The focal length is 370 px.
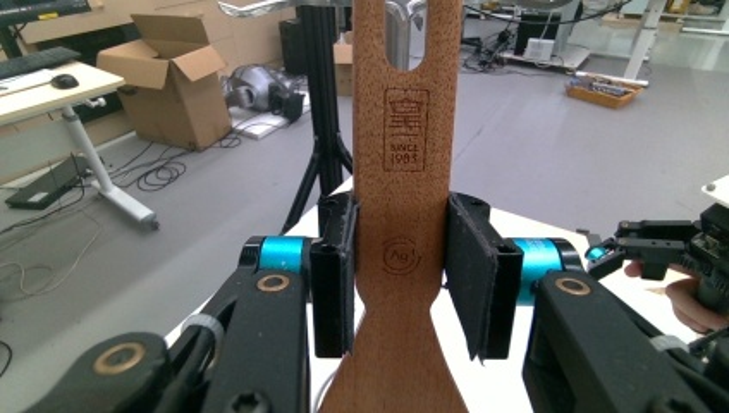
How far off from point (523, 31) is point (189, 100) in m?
2.814

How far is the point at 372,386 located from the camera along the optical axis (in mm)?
100

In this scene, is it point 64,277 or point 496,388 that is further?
point 64,277

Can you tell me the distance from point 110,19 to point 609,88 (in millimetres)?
3249

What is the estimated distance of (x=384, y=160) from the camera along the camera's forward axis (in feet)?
0.310

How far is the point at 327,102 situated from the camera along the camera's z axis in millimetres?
1382

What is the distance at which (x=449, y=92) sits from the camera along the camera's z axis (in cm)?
9.1

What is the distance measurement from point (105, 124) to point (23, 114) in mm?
1310

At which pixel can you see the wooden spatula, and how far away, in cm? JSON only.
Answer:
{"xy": [404, 214], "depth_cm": 9.7}

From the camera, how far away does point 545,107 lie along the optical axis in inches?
102.57

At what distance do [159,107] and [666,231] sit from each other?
2.323m

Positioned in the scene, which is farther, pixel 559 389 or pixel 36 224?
pixel 36 224

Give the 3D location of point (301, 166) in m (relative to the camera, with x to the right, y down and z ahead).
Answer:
(-0.340, -0.218, 2.011)

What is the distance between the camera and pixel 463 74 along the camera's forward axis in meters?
3.181

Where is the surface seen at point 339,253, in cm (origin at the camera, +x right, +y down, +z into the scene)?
(-0.5, 0.9, 7.2)

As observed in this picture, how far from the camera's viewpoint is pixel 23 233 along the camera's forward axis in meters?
1.620

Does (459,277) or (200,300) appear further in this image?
(200,300)

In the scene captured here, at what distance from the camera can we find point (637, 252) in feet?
1.098
